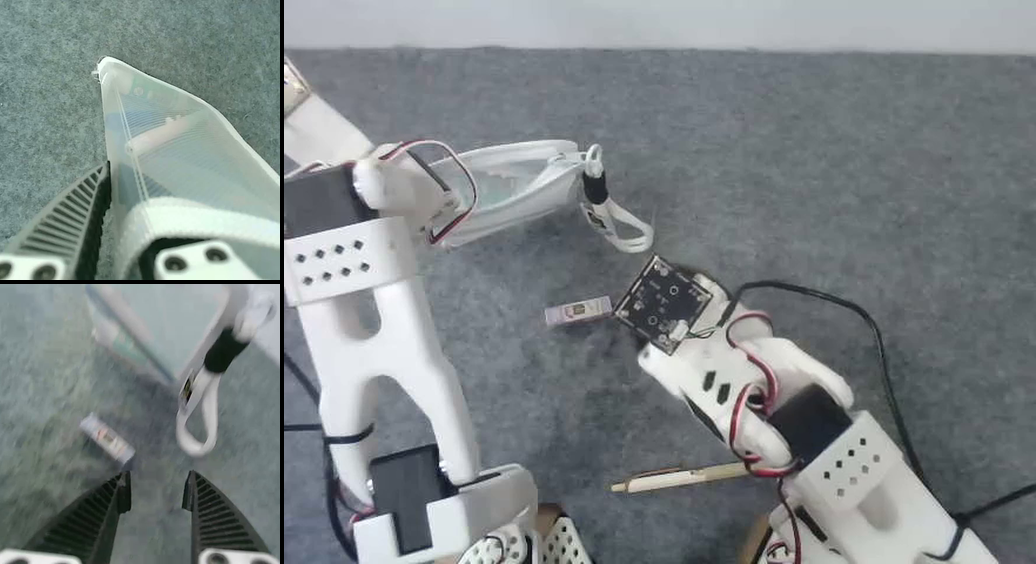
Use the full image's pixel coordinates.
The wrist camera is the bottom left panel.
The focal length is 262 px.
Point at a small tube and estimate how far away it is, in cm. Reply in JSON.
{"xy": [107, 438], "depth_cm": 26.3}
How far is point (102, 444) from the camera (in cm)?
26.5
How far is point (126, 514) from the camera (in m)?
0.247
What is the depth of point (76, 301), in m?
0.368
